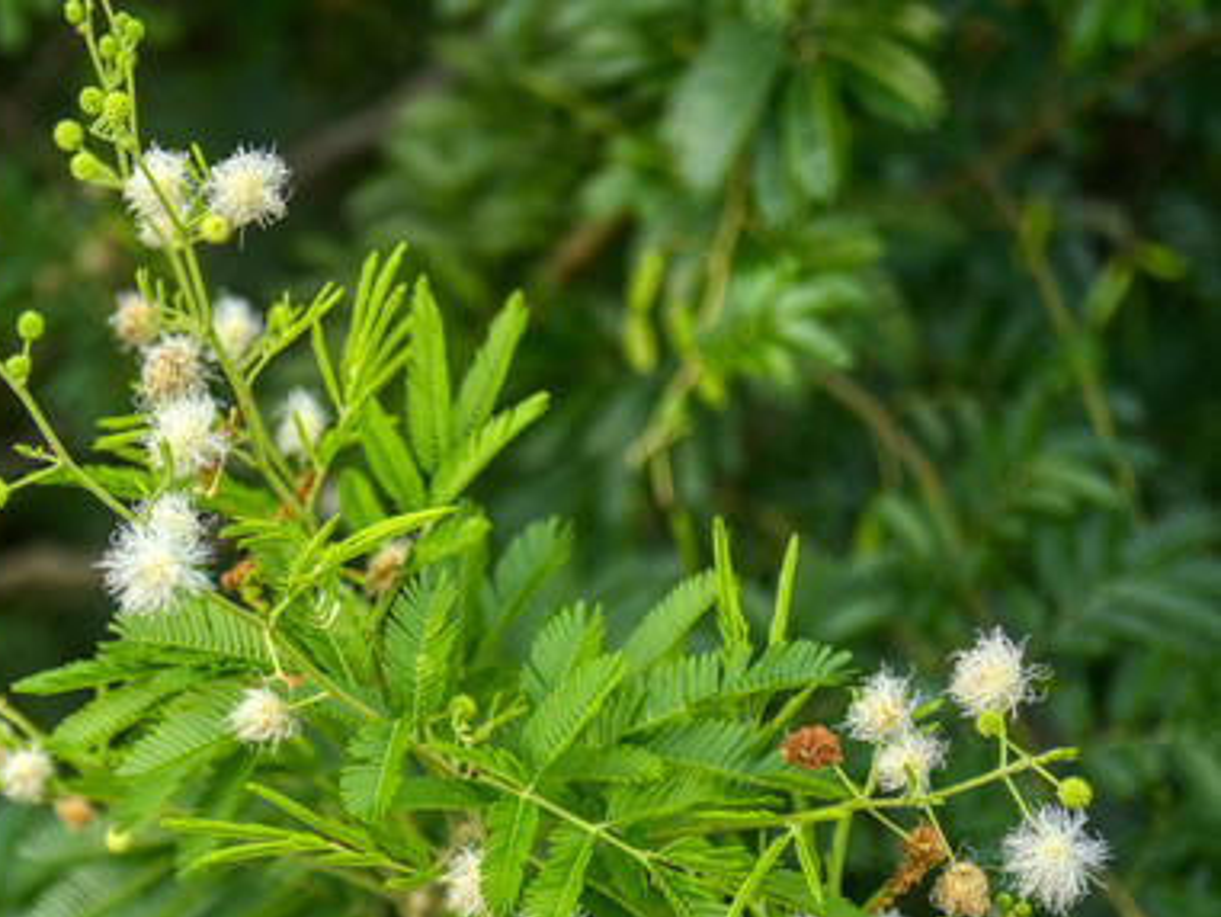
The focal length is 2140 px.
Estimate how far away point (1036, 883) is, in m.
0.348
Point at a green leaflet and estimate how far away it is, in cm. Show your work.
Location: (427, 383)
Edge pixels: (421, 277), (431, 476)
Size in pixels = sqrt((431 - 421)^2 + (476 - 277)^2) = 199 px
Actual size: about 3.6 cm
Depth = focal length * actual size / size in pixels = 2140 * 3.6 / 199 = 38.7 cm
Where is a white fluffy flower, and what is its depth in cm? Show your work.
Location: (155, 562)
Edge pixels: (116, 597), (193, 521)
Size in pixels = sqrt((193 - 116)^2 + (597 - 521)^2) = 108 px
Actual size: about 1.7 cm
Depth = focal length * actual size / size in pixels = 2140 * 1.7 / 108 = 33.7 cm
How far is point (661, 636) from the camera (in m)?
0.373
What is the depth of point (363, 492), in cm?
39.4
